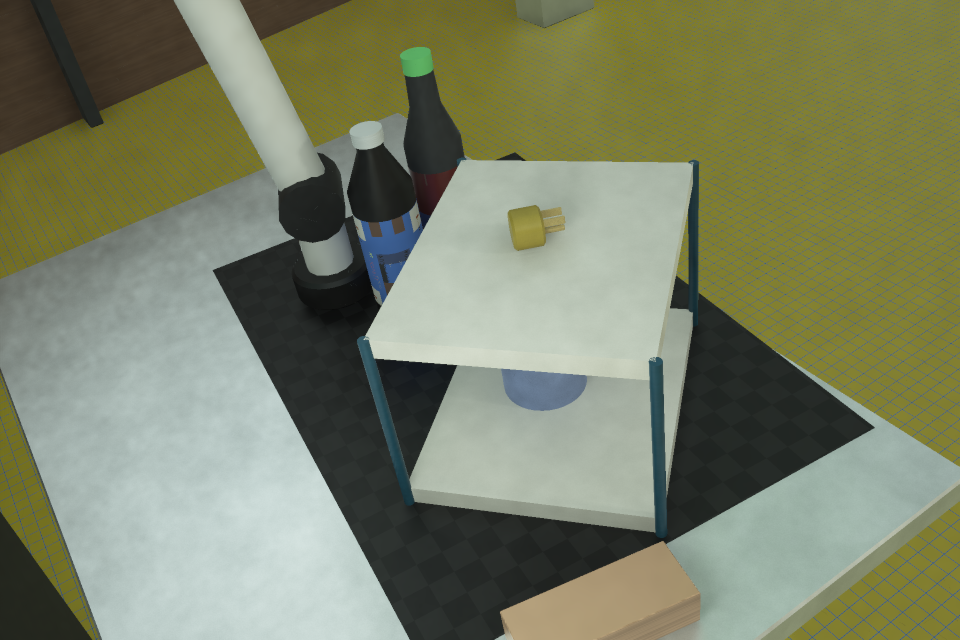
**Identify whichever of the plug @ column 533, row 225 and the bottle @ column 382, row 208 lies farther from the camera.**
the bottle

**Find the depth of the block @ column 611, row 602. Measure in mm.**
roughly 626 millimetres

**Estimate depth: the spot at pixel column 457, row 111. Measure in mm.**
roughly 2857 millimetres

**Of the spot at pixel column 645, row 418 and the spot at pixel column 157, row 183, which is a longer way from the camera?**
the spot at pixel column 157, row 183

